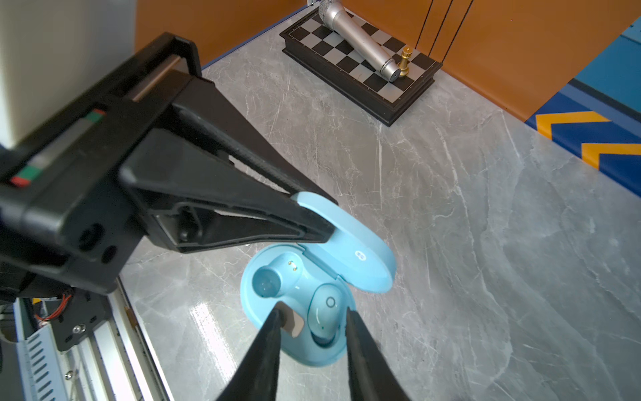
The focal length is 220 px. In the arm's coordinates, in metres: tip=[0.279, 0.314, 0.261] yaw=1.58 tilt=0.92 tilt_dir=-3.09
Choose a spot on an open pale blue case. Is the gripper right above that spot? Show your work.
Open pale blue case: at (301, 278)
Spot straight below the gripper: (315, 323)
Gap right in the image ≈ -0.007 m
Gap up in the image ≈ 0.018 m
Image right, in the arm's axes = (cos(yaw), sin(yaw)) = (cos(1.58), sin(1.58)) = (-0.009, 1.000)
Image up, in the arm's axes = (-sin(yaw), cos(yaw)) = (-1.000, -0.009)
Move = gap right * image right + gap up * image up = -0.007 * (-0.009, 1.000) + 0.018 * (-1.000, -0.009) = (-0.018, -0.007) m
Goal = tip + move = (0.279, 0.314) + (-0.018, -0.007) = (0.261, 0.307) m
Length of the move = sqrt((-0.018)^2 + (-0.007)^2) = 0.019 m
Lined up (within 0.02 m)? 0.019 < 0.02, so yes
